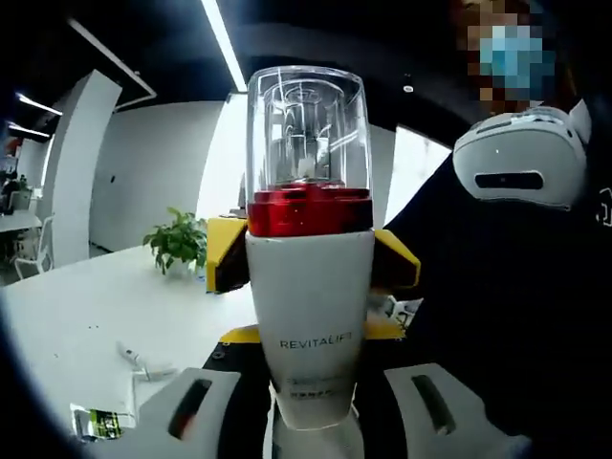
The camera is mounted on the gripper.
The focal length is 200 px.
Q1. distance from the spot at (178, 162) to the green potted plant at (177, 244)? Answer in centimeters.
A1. Around 205.9 cm.

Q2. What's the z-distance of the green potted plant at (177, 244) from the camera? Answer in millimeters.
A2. It's roughly 827 mm from the lens.

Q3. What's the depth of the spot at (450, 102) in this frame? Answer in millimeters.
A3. 1772 mm or so.

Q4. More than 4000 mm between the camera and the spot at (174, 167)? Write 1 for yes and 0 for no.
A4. 0

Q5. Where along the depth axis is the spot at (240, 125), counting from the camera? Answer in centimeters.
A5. Estimated at 233.9 cm.

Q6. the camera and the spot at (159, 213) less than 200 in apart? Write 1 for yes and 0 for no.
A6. 1

